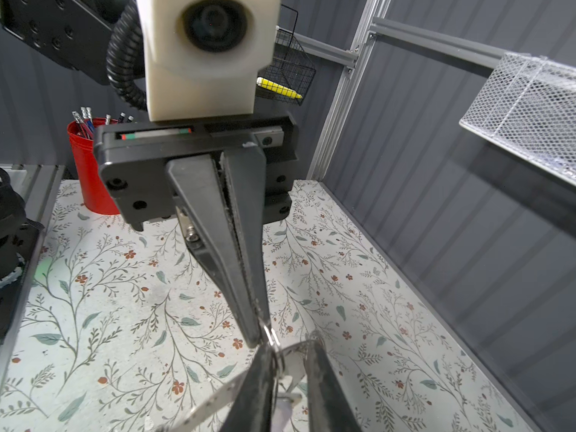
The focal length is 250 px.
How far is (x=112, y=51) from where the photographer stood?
12.1 centimetres

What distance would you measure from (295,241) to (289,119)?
500 millimetres

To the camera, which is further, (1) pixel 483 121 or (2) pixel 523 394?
(2) pixel 523 394

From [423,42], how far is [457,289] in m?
0.529

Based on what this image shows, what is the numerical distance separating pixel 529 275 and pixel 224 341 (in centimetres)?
54.8

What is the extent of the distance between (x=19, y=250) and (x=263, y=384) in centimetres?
55.9

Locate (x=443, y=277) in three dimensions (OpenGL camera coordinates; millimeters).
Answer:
(365, -134, -592)

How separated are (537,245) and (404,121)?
1.236 feet

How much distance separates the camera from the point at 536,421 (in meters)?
0.455

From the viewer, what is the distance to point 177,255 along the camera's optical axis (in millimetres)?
507

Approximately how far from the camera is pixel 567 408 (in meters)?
0.424

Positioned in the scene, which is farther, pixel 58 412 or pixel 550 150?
pixel 550 150

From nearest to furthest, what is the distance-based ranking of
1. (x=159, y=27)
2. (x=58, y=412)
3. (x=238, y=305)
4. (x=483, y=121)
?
(x=159, y=27) < (x=238, y=305) < (x=58, y=412) < (x=483, y=121)

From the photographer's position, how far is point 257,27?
79 millimetres

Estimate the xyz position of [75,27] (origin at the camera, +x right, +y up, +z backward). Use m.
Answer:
(-0.131, 0.109, -0.157)

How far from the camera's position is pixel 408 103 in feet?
2.096

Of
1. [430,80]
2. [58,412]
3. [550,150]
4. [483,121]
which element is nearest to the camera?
[58,412]

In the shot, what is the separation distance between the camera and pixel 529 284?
17.94 inches

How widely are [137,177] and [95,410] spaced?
0.340 meters

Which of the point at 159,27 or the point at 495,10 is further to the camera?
the point at 495,10

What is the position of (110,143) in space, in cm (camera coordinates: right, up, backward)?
(-7.8, 3.0, -11.3)

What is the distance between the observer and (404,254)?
2.226 ft

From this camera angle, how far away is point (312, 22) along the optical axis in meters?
0.654
